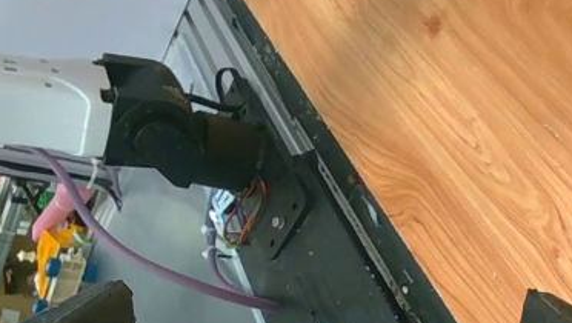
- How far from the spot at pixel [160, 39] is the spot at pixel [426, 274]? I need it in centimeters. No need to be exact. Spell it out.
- Fifty-six centimetres.
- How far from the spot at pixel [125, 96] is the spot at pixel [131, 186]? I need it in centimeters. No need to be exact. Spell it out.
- Forty-one centimetres.
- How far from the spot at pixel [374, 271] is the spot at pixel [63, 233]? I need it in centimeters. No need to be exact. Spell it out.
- Seventy-two centimetres.
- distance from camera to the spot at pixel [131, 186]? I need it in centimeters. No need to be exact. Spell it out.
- Eighty-nine centimetres.
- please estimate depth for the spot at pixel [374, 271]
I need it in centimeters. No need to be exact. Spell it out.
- Forty-five centimetres.
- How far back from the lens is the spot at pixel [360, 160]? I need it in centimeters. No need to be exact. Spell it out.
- Forty-eight centimetres.
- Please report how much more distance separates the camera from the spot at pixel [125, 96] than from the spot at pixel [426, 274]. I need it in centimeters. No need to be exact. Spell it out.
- Ten centimetres.
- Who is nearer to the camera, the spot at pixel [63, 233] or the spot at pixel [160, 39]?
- The spot at pixel [160, 39].
